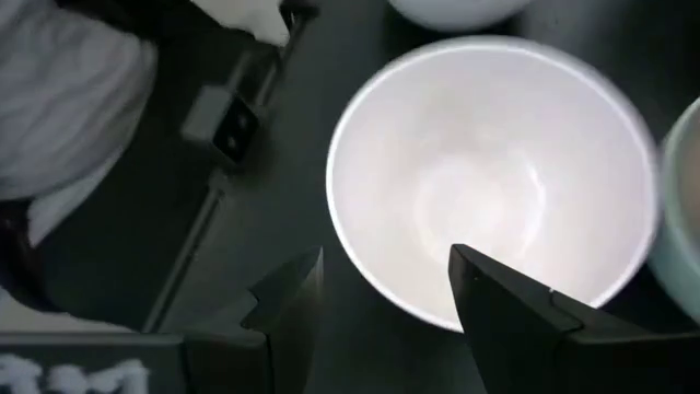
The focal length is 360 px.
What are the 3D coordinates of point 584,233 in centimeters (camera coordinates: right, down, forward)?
(11.8, 1.7, 17.8)

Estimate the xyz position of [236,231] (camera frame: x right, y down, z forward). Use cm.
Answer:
(-8.2, 2.3, 25.5)

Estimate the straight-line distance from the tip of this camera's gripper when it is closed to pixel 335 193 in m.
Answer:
0.062

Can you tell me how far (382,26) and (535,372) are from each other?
0.283m

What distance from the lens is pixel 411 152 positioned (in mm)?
214

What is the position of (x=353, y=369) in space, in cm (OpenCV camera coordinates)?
(0.1, 10.2, 21.3)

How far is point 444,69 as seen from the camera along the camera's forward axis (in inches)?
7.55

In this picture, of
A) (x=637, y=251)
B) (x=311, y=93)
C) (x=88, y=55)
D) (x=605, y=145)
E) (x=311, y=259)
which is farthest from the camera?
(x=88, y=55)

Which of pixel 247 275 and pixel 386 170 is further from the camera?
pixel 247 275

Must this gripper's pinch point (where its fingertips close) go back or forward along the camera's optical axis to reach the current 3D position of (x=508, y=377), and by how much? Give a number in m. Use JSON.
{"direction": "back", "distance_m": 0.035}

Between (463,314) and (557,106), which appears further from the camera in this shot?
(557,106)

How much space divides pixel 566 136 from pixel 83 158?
444 mm

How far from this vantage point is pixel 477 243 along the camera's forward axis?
215 mm

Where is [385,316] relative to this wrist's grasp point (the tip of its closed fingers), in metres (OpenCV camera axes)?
(0.011, 0.054, 0.109)

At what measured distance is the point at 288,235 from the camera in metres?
0.247

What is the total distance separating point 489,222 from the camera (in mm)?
217

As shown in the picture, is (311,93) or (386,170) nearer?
(386,170)

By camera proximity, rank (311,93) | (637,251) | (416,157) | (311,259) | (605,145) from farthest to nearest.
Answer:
(311,93) → (416,157) → (605,145) → (637,251) → (311,259)

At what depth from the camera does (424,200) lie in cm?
22.4

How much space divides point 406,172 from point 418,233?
0.038 metres

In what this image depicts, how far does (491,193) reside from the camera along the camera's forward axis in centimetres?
22.1

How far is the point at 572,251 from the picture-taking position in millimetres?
179

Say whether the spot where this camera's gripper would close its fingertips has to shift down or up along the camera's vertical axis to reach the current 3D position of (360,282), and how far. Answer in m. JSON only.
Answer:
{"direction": "down", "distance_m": 0.035}

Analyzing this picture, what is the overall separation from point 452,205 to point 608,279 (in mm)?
93

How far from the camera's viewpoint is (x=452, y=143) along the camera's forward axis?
0.725 ft

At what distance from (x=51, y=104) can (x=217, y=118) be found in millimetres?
250

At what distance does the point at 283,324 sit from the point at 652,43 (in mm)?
313
